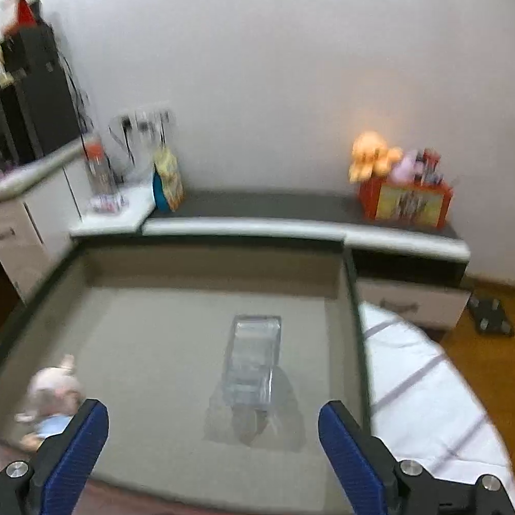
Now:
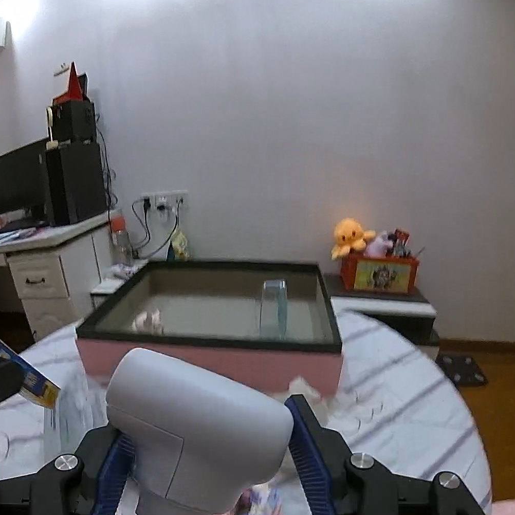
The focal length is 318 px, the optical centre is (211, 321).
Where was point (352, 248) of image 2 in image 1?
[374, 171]
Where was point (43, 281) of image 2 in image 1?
[13, 233]
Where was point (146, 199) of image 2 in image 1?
[124, 117]
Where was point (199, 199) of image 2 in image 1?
[187, 113]
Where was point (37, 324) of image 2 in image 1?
[16, 276]
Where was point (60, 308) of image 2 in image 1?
[36, 257]
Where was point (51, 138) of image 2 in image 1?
[4, 75]
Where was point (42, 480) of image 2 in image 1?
on the gripper
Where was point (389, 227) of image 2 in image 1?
[419, 143]
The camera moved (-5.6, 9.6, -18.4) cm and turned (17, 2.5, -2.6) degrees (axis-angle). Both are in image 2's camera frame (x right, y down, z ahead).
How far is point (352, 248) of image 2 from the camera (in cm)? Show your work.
Same point in image 1: (374, 171)
Lens distortion: too large to triangulate
Depth ≈ 116.7 cm
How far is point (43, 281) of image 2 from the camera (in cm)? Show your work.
Same point in image 1: (13, 233)
Lens distortion: too large to triangulate
Depth ≈ 112.6 cm
